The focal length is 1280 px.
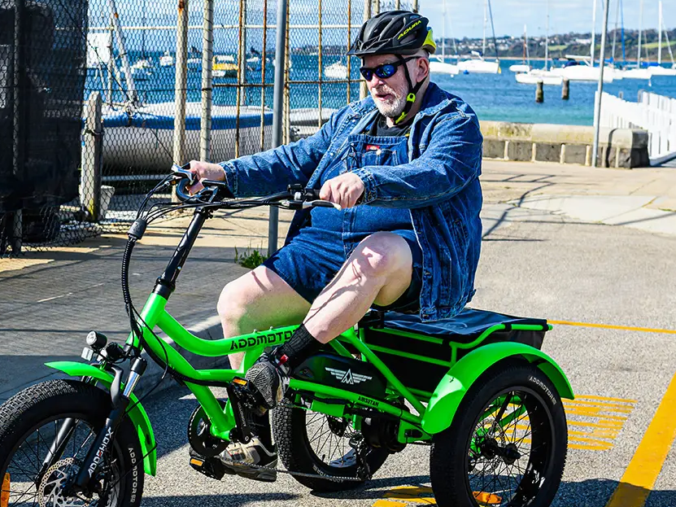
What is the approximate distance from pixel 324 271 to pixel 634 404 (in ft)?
8.64

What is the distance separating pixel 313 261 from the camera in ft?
15.0

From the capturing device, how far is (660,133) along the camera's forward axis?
2817 cm

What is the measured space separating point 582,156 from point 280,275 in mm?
17956

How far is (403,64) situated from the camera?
15.0 feet

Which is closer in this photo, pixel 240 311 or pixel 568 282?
pixel 240 311

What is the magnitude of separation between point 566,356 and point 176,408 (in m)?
2.57

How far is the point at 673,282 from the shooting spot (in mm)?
10543

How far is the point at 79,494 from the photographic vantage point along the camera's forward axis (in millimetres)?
3893

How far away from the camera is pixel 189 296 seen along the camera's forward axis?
27.8 feet

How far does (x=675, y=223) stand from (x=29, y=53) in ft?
26.2

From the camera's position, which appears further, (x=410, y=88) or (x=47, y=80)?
(x=47, y=80)

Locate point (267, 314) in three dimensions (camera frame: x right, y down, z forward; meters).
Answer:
(-0.25, 0.21, 4.47)

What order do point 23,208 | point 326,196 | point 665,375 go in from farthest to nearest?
1. point 23,208
2. point 665,375
3. point 326,196

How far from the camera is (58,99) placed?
9.58 m

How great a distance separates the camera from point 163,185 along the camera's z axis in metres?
4.54

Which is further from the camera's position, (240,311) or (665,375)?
(665,375)

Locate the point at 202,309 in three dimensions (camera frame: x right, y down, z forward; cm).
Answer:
(-85, 35, 798)

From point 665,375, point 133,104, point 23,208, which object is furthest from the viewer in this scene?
point 133,104

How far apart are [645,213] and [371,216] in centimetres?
1124

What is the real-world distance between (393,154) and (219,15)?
29.8 ft

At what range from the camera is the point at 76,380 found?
385 centimetres

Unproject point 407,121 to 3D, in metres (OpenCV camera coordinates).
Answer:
(0.25, -0.48, 4.65)
